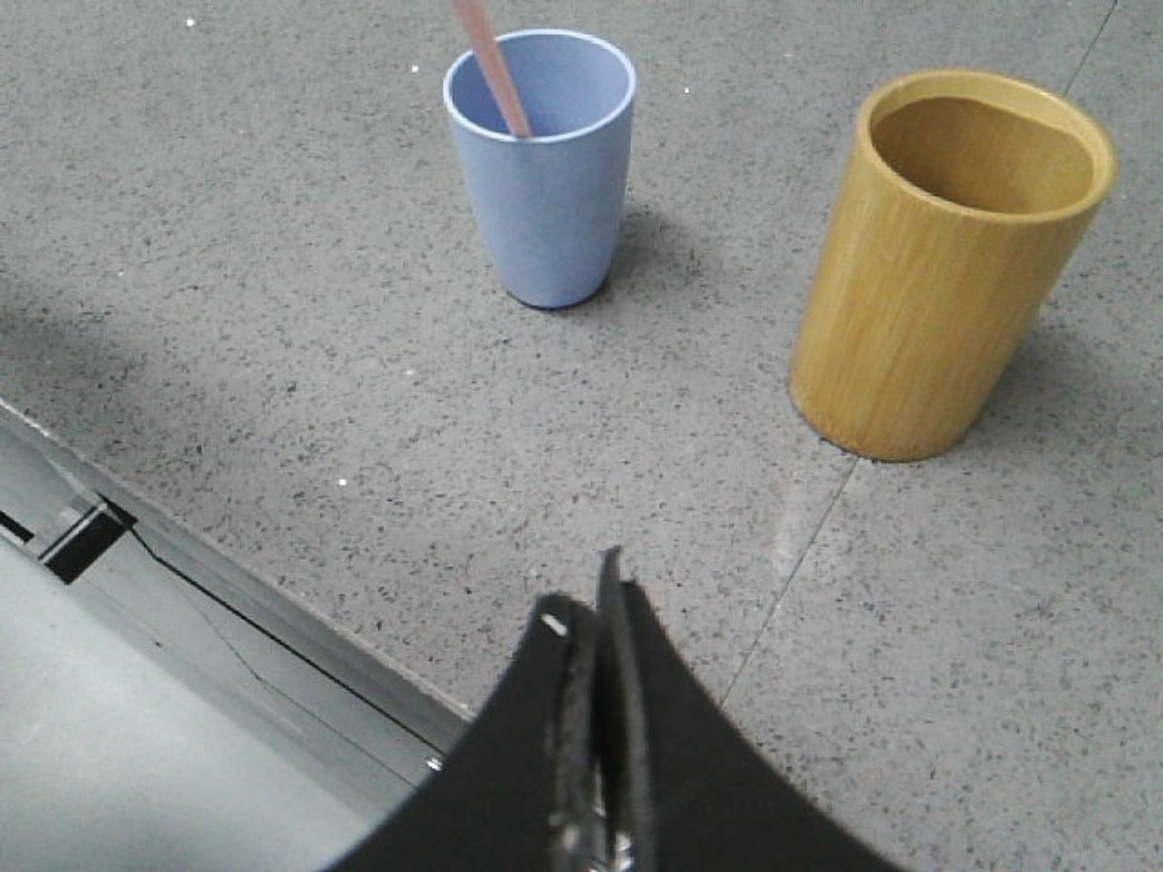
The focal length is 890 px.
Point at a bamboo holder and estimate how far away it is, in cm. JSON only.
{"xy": [978, 177], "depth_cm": 34.2}
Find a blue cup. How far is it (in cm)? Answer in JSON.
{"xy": [547, 191], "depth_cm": 36.2}
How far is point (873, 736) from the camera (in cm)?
30.8
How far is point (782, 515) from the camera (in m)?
0.361
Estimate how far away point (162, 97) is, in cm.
54.8
